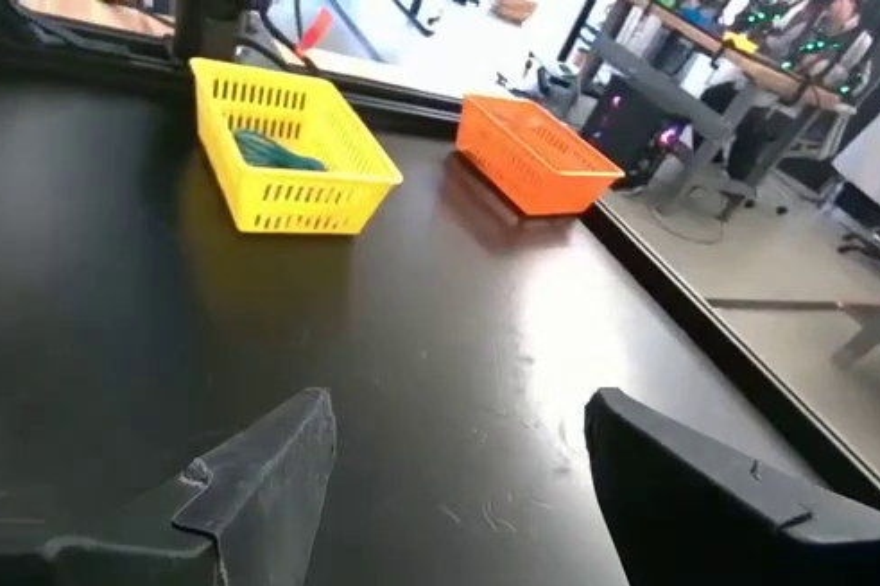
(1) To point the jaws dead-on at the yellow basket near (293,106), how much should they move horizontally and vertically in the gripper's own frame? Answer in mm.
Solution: 116 mm to the left, then 55 mm up.
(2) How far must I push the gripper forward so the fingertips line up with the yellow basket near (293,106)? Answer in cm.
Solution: 42.5 cm.
